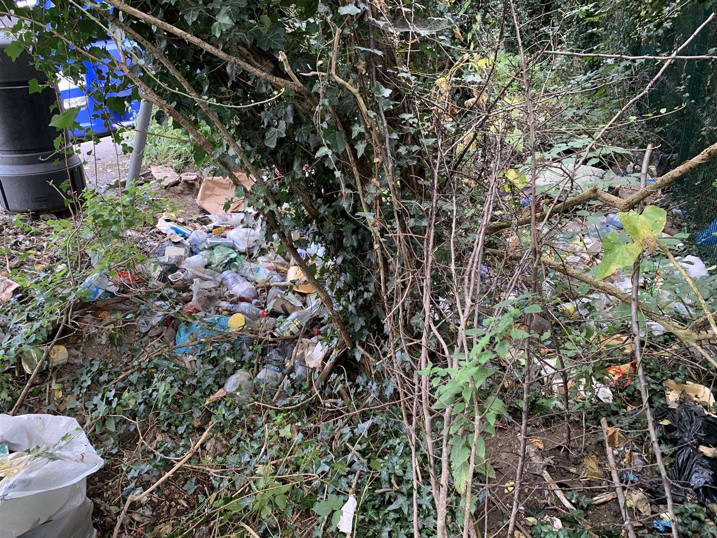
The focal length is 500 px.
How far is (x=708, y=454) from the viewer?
221 centimetres

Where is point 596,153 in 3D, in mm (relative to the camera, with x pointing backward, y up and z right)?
(-2268, 527, 1088)

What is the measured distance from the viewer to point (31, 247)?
172 inches

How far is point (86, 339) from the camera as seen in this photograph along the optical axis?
3277 millimetres

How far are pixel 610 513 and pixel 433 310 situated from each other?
117 centimetres

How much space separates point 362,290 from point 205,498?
52.1 inches

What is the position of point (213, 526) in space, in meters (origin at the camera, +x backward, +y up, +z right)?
(-2.35, -1.22, -0.69)

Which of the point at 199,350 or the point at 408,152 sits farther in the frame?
the point at 199,350

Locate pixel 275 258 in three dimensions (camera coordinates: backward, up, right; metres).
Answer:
(-4.24, 0.09, -0.71)

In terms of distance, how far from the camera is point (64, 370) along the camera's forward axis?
10.4 ft

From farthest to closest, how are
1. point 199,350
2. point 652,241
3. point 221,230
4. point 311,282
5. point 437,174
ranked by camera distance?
1. point 221,230
2. point 199,350
3. point 311,282
4. point 437,174
5. point 652,241

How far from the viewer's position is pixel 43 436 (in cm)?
247

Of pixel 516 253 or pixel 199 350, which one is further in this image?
pixel 199 350

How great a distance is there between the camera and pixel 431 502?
2090mm

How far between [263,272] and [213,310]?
0.57 metres

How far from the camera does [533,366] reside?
2406 millimetres

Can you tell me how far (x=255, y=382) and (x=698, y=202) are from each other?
4068mm

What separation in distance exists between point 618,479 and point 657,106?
5493 mm

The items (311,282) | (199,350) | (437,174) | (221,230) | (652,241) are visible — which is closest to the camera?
(652,241)

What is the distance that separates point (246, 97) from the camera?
2273mm

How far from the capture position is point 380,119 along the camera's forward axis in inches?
84.9

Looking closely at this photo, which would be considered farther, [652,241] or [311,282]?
[311,282]

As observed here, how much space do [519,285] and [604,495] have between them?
102 centimetres
